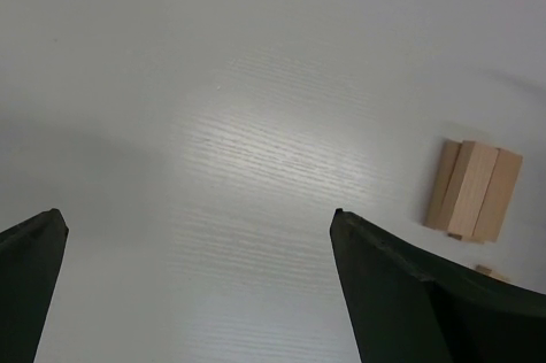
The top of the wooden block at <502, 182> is 2.7 cm above the table.
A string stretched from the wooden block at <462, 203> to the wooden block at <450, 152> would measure 4.5 cm.
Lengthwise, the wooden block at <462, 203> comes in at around 7.5 cm.
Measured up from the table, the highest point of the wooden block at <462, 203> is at 2.7 cm.
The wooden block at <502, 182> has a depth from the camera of 36.2 cm.
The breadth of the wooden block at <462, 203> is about 2.8 cm.
